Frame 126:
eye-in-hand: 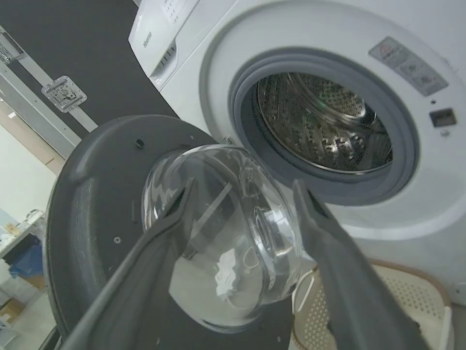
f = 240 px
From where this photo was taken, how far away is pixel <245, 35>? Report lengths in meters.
approx. 0.346 m
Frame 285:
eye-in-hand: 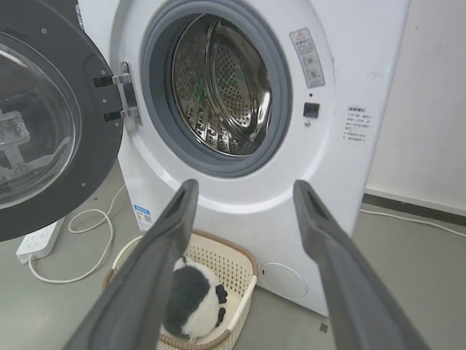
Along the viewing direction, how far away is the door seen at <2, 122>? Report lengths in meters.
approx. 0.397 m
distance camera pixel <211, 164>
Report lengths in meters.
approx. 0.530 m
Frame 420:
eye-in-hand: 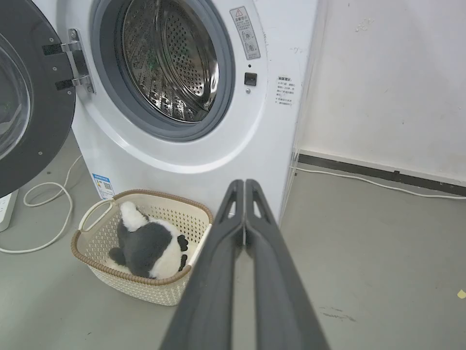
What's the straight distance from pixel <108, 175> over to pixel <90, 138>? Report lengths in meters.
approx. 0.123 m
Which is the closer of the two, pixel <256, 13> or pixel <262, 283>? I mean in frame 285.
pixel <256, 13>
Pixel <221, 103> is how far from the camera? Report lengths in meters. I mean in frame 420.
approx. 0.479 m
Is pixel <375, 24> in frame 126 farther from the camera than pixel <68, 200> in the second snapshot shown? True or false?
false
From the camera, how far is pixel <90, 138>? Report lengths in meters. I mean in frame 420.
approx. 0.666 m
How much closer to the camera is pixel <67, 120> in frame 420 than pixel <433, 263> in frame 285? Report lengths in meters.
0.097 m
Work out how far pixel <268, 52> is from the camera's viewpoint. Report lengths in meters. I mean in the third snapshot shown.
approx. 0.378 m
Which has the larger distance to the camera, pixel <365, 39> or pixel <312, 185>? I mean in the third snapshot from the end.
pixel <312, 185>
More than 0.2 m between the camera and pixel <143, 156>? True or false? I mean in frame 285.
true
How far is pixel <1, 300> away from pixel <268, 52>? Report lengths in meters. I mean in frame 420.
approx. 0.837 m
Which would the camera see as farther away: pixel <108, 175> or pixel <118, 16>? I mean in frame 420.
pixel <108, 175>
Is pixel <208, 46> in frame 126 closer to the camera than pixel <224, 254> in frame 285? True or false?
true
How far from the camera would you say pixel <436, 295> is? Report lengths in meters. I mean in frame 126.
approx. 0.457 m
